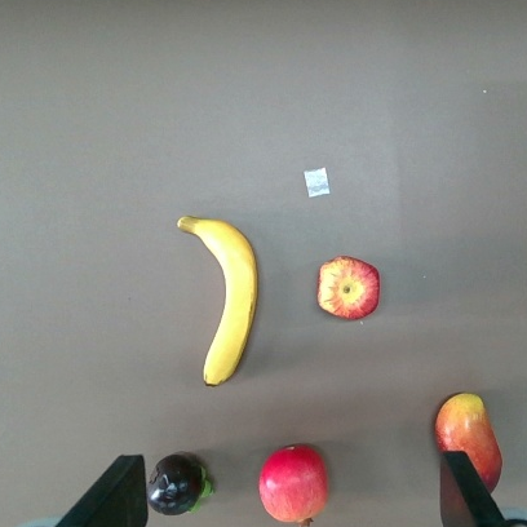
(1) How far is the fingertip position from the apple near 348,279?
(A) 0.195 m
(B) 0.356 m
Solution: B
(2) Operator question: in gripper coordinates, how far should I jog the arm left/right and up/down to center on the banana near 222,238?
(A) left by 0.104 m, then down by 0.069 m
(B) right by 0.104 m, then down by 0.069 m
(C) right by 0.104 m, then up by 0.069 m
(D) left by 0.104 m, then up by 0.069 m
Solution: D
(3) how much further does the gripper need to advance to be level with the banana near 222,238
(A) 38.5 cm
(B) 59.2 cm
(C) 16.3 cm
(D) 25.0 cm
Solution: A
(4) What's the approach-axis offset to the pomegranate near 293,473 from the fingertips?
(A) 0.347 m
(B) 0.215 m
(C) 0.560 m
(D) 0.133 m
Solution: A
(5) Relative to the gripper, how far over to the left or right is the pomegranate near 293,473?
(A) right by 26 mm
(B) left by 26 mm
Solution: B
